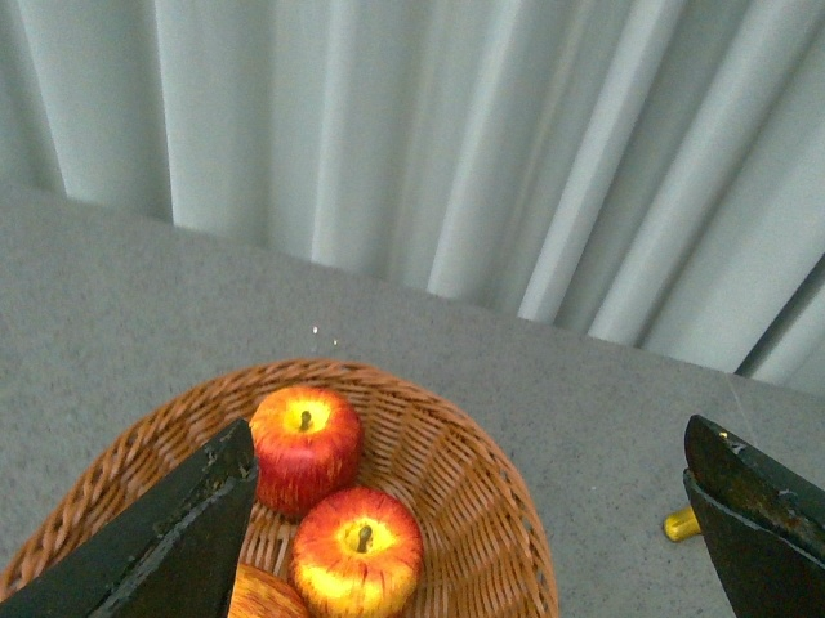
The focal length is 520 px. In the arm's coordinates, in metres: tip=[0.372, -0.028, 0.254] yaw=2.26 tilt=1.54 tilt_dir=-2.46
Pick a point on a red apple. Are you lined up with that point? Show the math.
Red apple: at (262, 595)
Going straight down, the gripper lands: below the image
Error right in the image ≈ -0.042 m
Error up in the image ≈ 0.049 m
Image right, in the arm's axes = (cos(yaw), sin(yaw)) = (cos(2.26), sin(2.26)) = (-0.636, 0.772)
Image up, in the arm's axes = (-sin(yaw), cos(yaw)) = (-0.772, -0.636)
Move = error right × image right + error up × image up = -0.042 × (-0.636, 0.772) + 0.049 × (-0.772, -0.636) = (-0.011, -0.064) m
Goal = tip + move = (0.372, -0.028) + (-0.011, -0.064) = (0.361, -0.092) m
Distance to move = √((-0.011)² + (-0.064)²) = 0.065 m
Lined up (within 0.02 m)? 0.065 ≥ 0.02, so no
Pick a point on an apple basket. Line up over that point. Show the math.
Apple basket: at (487, 565)
Going straight down, the gripper lands: below the image
Error right in the image ≈ 0.072 m
Error up in the image ≈ 0.091 m
Image right, in the arm's axes = (cos(yaw), sin(yaw)) = (cos(2.26), sin(2.26)) = (-0.636, 0.772)
Image up, in the arm's axes = (-sin(yaw), cos(yaw)) = (-0.772, -0.636)
Move = error right × image right + error up × image up = 0.072 × (-0.636, 0.772) + 0.091 × (-0.772, -0.636) = (-0.116, -0.002) m
Goal = tip + move = (0.372, -0.028) + (-0.116, -0.002) = (0.256, -0.030) m
Distance to move = √((-0.116)² + (-0.002)²) = 0.116 m
Lined up already (within 0.02 m)? 0.116 ≥ 0.02, so no
